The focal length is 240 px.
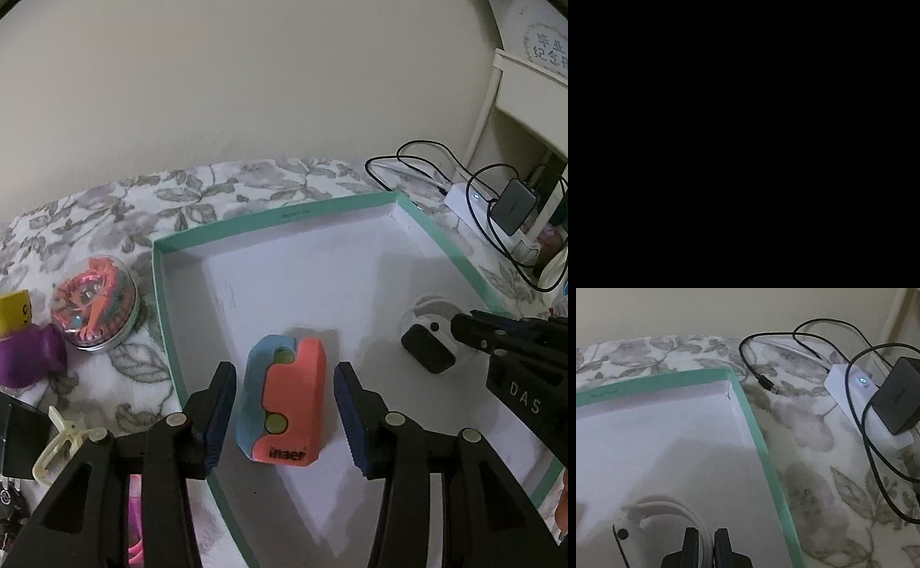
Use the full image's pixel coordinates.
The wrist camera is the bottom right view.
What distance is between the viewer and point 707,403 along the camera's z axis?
21.0 cm

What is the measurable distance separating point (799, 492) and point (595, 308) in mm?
366

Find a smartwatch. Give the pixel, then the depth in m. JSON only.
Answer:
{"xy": [630, 544], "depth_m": 0.092}

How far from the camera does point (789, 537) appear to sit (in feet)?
0.40

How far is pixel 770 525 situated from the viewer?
14.6 cm

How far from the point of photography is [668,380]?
19.5 cm

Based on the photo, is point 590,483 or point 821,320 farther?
point 821,320

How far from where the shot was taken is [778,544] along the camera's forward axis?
137 mm

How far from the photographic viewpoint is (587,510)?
12.9 centimetres

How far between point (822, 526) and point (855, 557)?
0.120 ft

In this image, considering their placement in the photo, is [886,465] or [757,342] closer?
[886,465]

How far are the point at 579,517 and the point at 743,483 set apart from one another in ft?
0.40

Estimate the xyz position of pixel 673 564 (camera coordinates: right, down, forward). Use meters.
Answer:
(-0.028, 0.053, 0.078)

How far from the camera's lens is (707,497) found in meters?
0.15

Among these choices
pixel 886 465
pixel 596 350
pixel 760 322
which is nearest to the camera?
pixel 886 465

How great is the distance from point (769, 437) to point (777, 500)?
74mm

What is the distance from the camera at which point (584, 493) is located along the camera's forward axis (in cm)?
13.6

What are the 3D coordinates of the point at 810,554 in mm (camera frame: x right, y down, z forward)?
(46, 82, 139)
